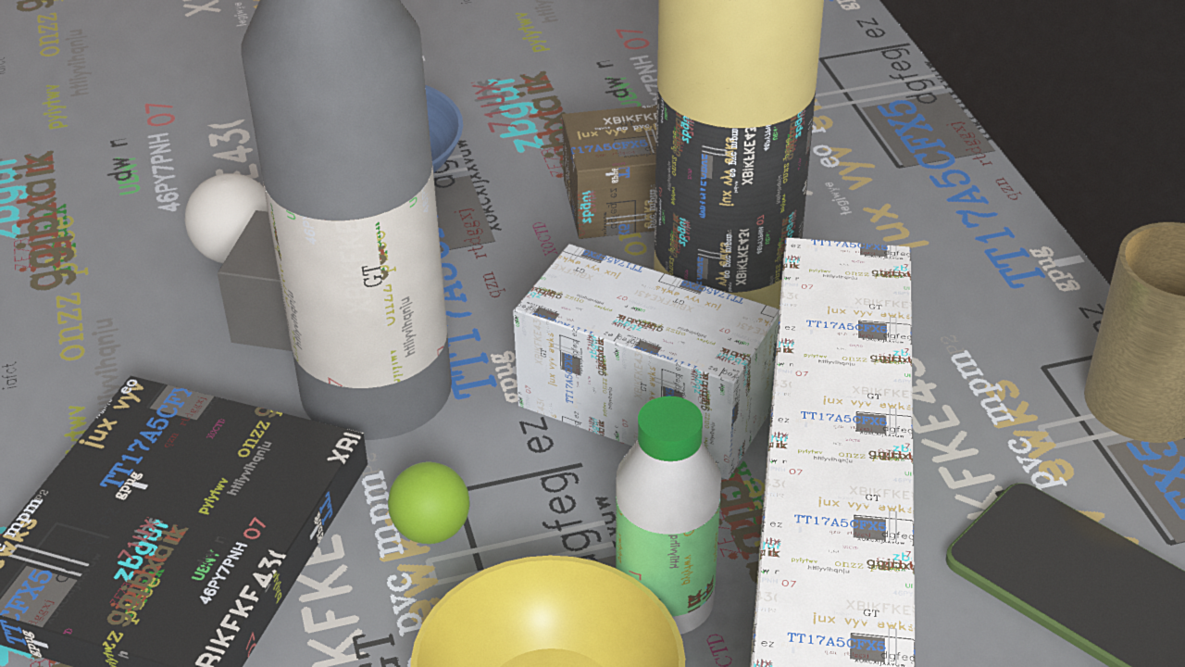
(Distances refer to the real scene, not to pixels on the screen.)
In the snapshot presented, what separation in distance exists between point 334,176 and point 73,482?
0.22 meters

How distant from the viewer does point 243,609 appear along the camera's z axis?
32.36 inches

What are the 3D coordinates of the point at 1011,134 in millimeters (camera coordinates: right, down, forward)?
(406, -192, 1628)

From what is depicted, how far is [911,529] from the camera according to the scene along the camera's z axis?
2.091ft

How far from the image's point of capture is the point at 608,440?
0.94 meters

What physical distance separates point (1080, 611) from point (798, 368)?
240mm

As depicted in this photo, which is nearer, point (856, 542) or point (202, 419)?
point (856, 542)

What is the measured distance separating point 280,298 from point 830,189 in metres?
0.38

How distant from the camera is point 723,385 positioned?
0.88 meters

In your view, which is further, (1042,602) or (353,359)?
(353,359)

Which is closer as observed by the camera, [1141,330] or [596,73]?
[1141,330]

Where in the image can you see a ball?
[429,503]

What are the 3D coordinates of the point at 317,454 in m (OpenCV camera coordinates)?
(-0.148, 0.065, 0.901)

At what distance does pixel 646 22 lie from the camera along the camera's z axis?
4.202ft

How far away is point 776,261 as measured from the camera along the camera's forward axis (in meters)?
0.97

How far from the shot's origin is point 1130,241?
2.989 feet

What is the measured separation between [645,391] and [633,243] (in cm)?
19.3

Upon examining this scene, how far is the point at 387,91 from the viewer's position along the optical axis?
2.646 ft
